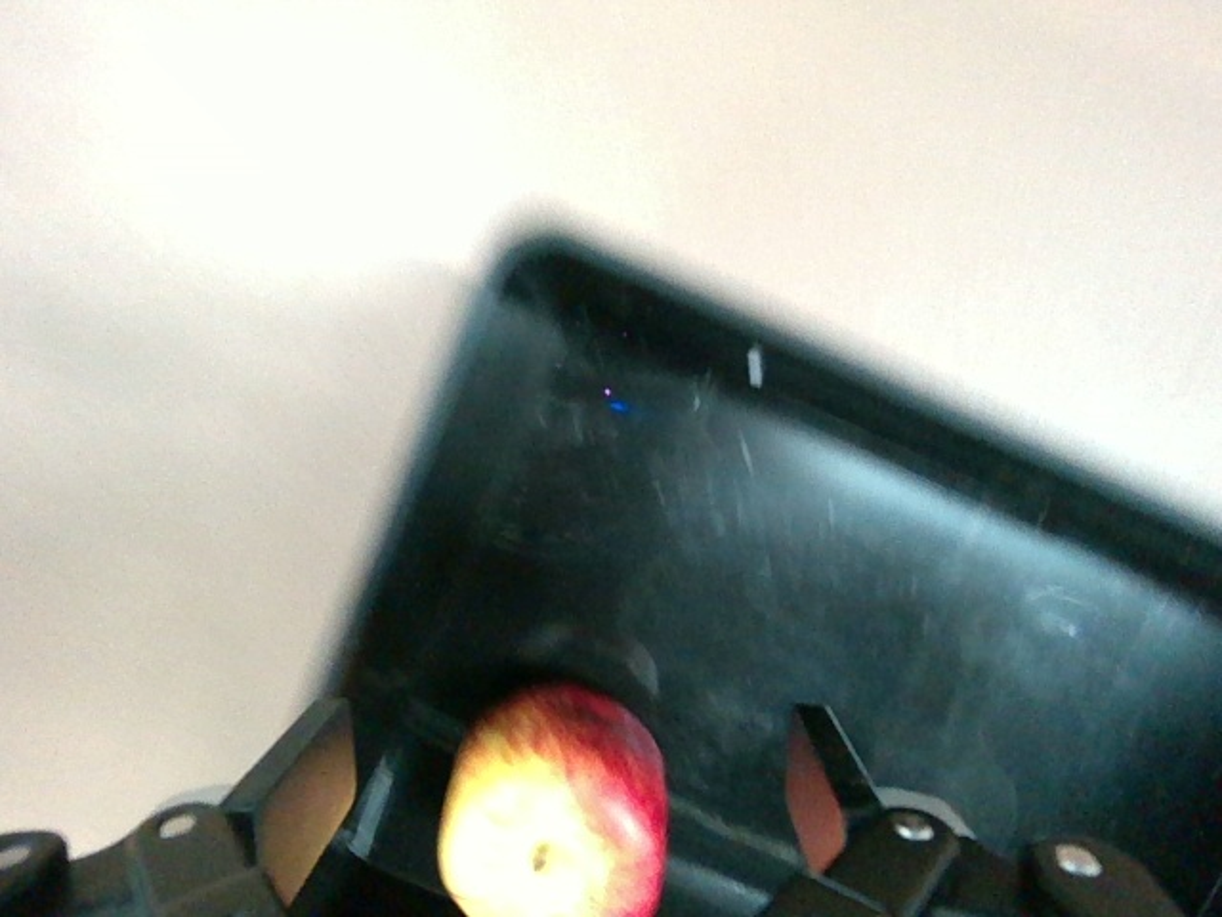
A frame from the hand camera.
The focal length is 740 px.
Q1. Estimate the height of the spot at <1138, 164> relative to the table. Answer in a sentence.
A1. The spot at <1138, 164> is 0.0 cm above the table.

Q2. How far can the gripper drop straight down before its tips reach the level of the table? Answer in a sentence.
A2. The tool tip's height over the table is 10.3 cm.

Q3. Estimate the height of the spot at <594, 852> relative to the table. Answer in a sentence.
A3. The spot at <594, 852> is 6.8 cm above the table.

